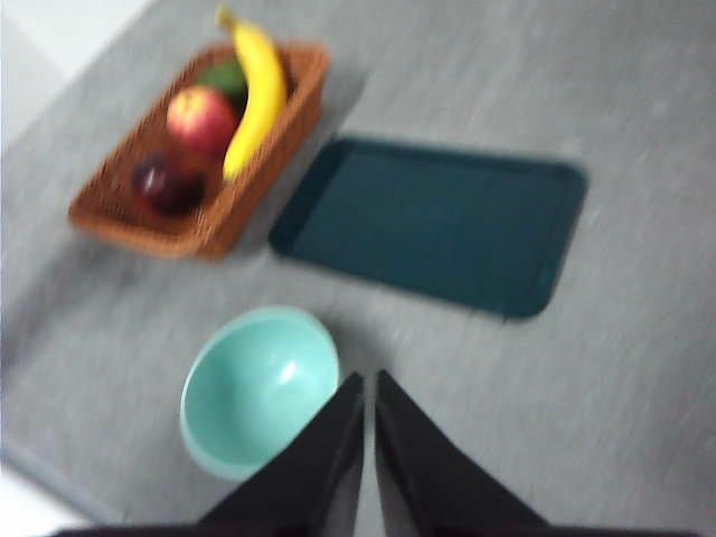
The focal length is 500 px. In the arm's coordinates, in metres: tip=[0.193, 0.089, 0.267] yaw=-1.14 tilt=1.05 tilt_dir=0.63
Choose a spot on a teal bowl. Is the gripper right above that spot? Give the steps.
Teal bowl: at (258, 389)
Spot straight below the gripper: below the picture
Gap right in the picture ≈ -0.169 m
Gap up in the picture ≈ 0.115 m
Picture right, in the arm's axes = (cos(yaw), sin(yaw)) = (cos(-1.14), sin(-1.14)) = (0.418, -0.909)
Picture up, in the arm's axes = (-sin(yaw), cos(yaw)) = (0.909, 0.418)
Move = gap right · picture right + gap up · picture up = -0.169 · (0.418, -0.909) + 0.115 · (0.909, 0.418) = (0.034, 0.202) m
New position = tip + move = (0.193, 0.089) + (0.034, 0.202) = (0.227, 0.291) m
Length of the move = √(0.034² + 0.202²) = 0.205 m
Lined up (within 0.02 m)? 0.205 ≥ 0.02, so no
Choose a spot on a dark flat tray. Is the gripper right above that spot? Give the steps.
Dark flat tray: at (432, 218)
Spot straight below the gripper: below the picture
Gap right in the picture ≈ -0.016 m
Gap up in the picture ≈ 0.258 m
Picture right, in the arm's axes = (cos(yaw), sin(yaw)) = (cos(-1.14), sin(-1.14)) = (0.418, -0.909)
Picture up, in the arm's axes = (-sin(yaw), cos(yaw)) = (0.909, 0.418)
Move = gap right · picture right + gap up · picture up = -0.016 · (0.418, -0.909) + 0.258 · (0.909, 0.418) = (0.228, 0.122) m
New position = tip + move = (0.193, 0.089) + (0.228, 0.122) = (0.421, 0.211) m
Length of the move = √(0.228² + 0.122²) = 0.259 m
Lined up (within 0.02 m)? 0.259 ≥ 0.02, so no
